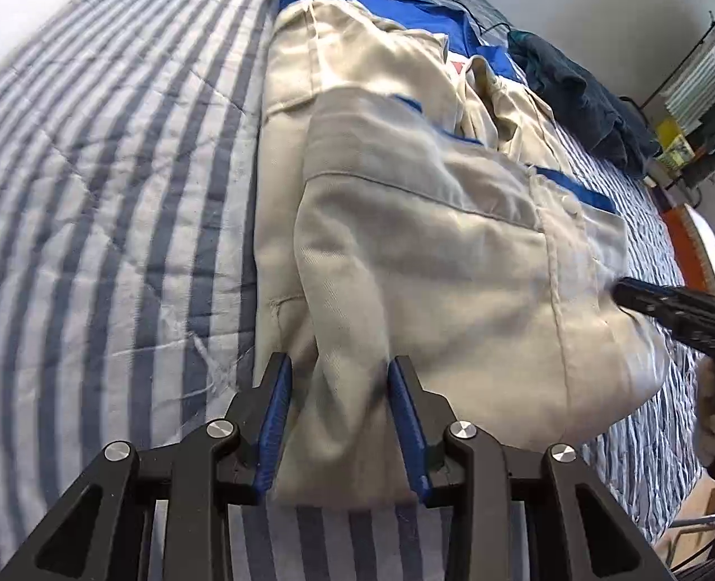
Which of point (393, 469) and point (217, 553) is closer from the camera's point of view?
point (217, 553)

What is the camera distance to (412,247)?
134 millimetres

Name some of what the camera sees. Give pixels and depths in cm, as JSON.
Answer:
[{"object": "striped bed cover", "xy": [80, 215], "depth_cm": 12.5}, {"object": "beige jacket", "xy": [422, 259], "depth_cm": 13.5}]

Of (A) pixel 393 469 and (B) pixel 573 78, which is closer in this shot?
(A) pixel 393 469

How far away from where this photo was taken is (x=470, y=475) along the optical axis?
0.211 ft

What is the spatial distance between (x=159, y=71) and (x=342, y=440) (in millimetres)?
255

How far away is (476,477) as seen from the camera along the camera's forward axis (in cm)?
6.3

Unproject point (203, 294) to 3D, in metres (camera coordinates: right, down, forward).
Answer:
(-0.065, 0.002, 0.137)

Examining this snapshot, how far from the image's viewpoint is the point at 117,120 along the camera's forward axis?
0.150 metres

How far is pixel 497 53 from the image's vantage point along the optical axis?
36.2cm

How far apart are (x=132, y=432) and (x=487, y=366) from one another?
5.76 inches

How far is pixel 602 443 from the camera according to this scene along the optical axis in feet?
0.607

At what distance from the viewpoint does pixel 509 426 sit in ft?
0.429

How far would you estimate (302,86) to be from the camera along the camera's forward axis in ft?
0.585

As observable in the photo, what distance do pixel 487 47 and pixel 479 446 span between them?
0.518m

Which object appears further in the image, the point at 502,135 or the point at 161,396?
the point at 502,135

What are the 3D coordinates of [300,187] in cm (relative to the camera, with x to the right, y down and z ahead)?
(-2.5, -4.6, 14.8)

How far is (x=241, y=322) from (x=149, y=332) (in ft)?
0.130
